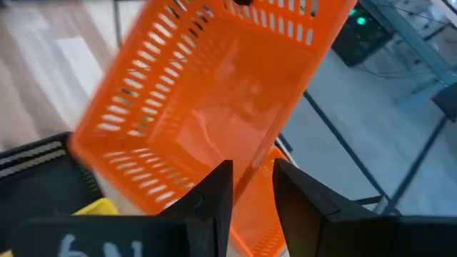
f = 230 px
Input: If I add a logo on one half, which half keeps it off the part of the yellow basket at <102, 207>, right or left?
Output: Right
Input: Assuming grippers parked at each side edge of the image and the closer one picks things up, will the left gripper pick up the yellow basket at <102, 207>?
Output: Yes
